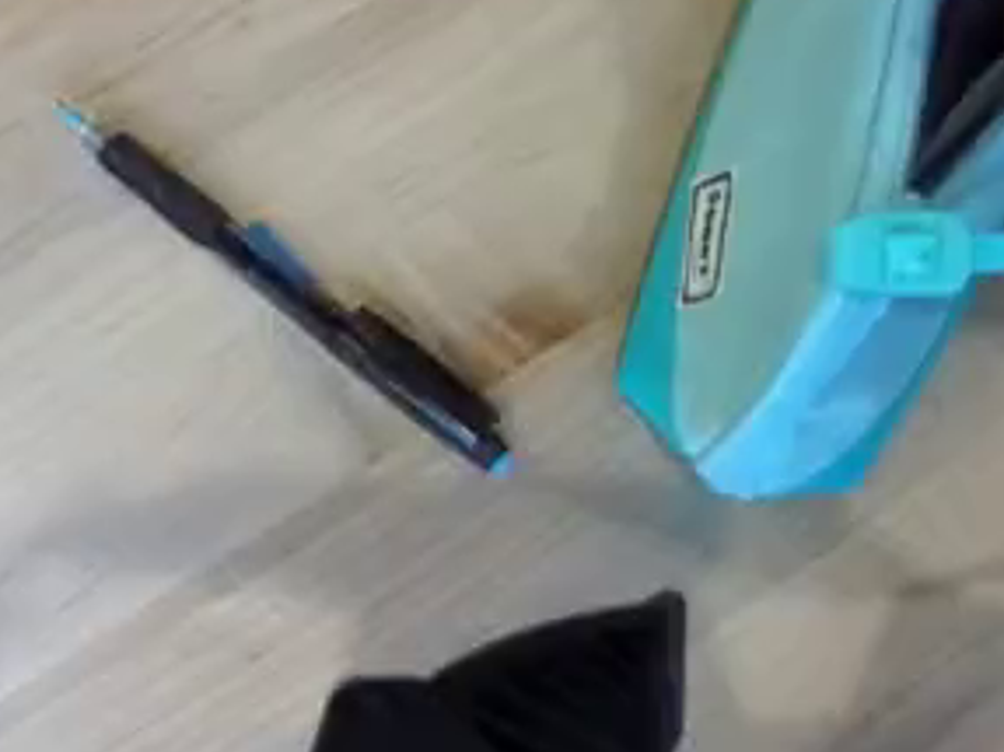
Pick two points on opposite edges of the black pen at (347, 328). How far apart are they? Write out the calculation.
Real span: about 14.9 cm
Edges: (65, 102), (513, 460)
Apparent span = sqrt((513 - 65)^2 + (460 - 102)^2) = 573 px
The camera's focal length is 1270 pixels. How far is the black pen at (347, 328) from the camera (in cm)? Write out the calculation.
Depth = focal length * real span / apparent span = 1270 * 14.9 / 573 = 33.0 cm
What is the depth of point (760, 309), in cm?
30.0
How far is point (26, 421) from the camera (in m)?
0.326
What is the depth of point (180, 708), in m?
0.330
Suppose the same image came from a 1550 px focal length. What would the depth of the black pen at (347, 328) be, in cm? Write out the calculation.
Depth = focal length * real span / apparent span = 1550 * 14.9 / 573 = 40.3 cm
